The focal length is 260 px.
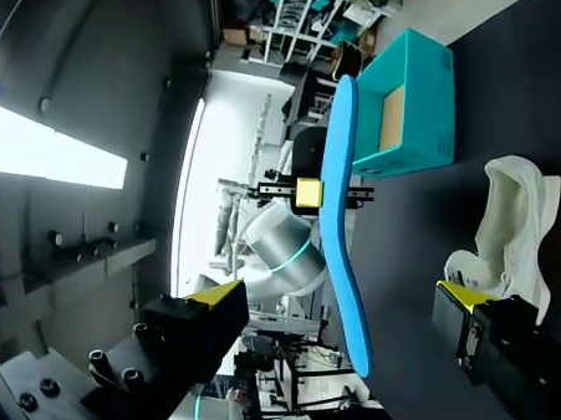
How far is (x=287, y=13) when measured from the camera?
293.4 cm

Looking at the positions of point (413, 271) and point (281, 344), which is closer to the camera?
point (413, 271)

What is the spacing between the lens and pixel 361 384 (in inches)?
81.39

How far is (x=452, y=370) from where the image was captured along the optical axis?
34.8 cm

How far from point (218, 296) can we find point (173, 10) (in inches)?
181.90

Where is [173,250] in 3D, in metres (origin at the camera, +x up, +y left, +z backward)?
(-0.788, 2.102, -4.750)

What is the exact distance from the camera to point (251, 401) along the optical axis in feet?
6.966

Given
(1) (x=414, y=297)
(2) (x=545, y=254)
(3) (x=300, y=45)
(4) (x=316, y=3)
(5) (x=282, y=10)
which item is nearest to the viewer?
(2) (x=545, y=254)

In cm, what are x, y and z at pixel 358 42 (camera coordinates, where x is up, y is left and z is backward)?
(241.2, -101.2, -308.4)

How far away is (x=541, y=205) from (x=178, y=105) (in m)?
5.447

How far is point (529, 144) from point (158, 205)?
526.6cm

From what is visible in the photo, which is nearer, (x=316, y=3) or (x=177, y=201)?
(x=316, y=3)

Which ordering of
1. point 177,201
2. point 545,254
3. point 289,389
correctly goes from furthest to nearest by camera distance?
point 177,201, point 289,389, point 545,254

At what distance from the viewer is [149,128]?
172.97 inches

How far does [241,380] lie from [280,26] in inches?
186.68

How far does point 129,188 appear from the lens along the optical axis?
161.82 inches

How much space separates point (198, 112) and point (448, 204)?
504.5cm

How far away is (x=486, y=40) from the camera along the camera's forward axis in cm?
32.3

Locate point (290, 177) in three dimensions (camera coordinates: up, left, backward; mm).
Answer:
(41, -12, -325)

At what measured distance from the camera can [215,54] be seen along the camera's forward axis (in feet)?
15.150

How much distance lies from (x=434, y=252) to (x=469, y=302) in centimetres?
48.5

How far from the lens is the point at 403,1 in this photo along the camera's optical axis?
209.1cm
